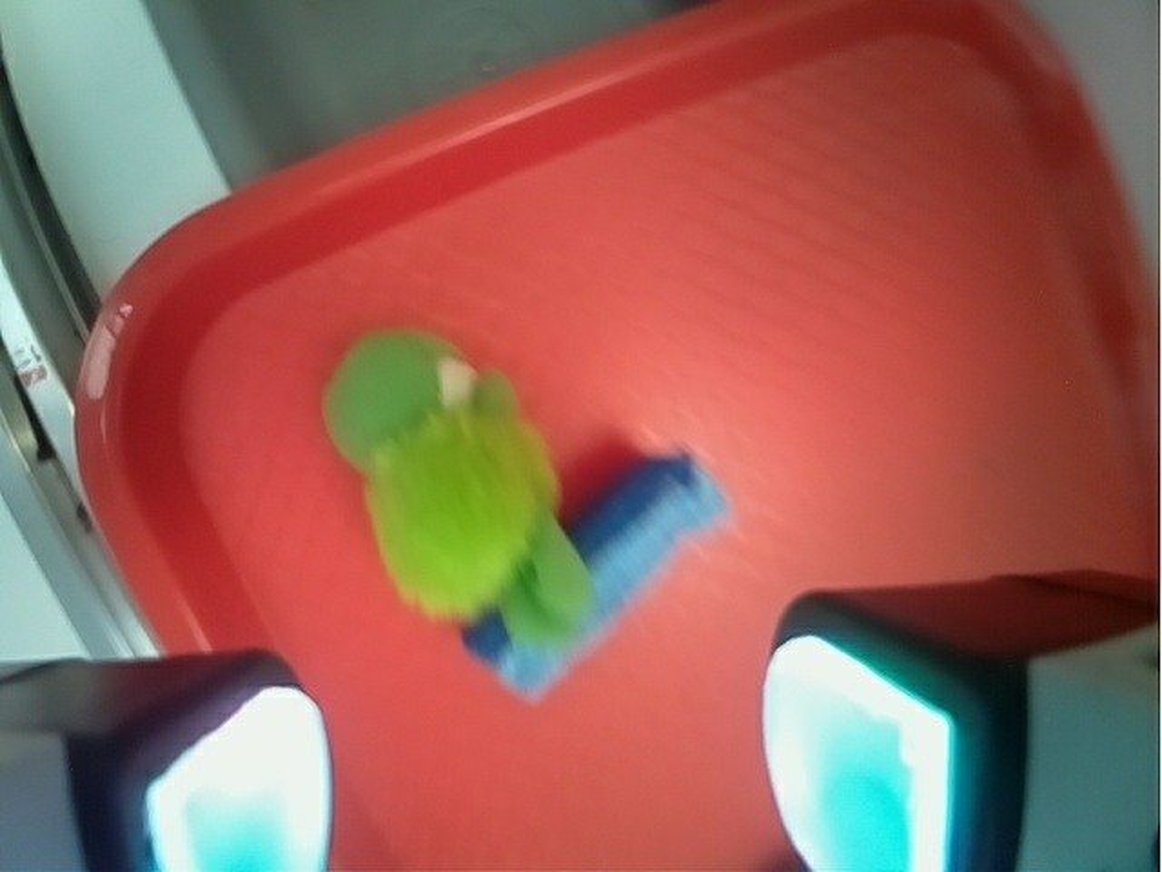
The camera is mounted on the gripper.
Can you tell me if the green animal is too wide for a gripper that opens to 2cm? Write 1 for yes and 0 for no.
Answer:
1
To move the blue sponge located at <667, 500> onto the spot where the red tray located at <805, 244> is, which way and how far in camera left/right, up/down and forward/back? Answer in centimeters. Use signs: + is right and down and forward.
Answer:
[4.5, -6.8, 3.2]
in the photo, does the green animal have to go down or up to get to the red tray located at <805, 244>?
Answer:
up
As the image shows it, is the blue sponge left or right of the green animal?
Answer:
right
